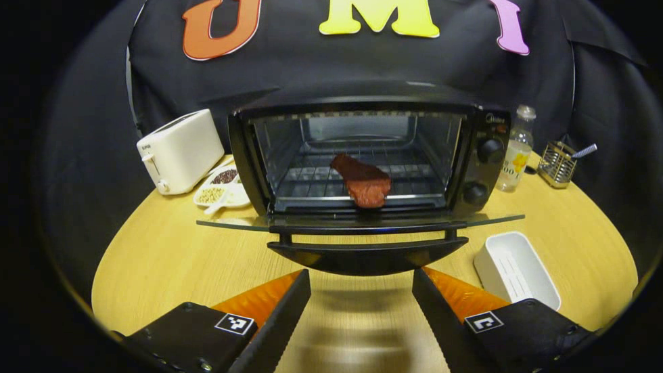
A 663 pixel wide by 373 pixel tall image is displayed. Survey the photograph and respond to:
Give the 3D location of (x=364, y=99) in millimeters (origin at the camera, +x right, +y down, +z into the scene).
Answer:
(30, -97, 197)

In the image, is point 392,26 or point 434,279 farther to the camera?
point 392,26

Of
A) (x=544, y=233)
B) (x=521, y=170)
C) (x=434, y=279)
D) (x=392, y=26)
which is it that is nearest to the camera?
(x=434, y=279)

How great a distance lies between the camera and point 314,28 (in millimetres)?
420

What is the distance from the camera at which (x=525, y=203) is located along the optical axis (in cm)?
27.4

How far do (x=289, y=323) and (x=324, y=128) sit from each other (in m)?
0.407

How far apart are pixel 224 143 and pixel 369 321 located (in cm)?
60.6

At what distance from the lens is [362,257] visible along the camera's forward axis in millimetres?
117

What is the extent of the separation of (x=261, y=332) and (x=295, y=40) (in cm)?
62.4

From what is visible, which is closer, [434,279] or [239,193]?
[434,279]

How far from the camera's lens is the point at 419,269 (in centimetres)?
13.1

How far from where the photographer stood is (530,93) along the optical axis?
0.429 metres

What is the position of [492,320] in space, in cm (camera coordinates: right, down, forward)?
(6.3, 6.5, 5.4)

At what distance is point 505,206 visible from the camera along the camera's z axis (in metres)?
0.280

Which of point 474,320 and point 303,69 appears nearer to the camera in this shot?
point 474,320

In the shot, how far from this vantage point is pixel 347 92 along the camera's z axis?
9.19 inches

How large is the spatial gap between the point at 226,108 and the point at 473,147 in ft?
1.947

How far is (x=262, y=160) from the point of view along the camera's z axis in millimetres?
270

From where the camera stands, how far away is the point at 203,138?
45.0 cm

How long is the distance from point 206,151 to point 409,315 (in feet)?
1.777

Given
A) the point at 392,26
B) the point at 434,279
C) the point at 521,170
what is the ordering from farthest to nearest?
the point at 392,26 → the point at 521,170 → the point at 434,279

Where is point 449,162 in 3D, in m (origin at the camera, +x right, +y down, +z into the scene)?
(0.146, -0.034, 0.239)

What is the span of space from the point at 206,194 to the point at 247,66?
38.7 cm
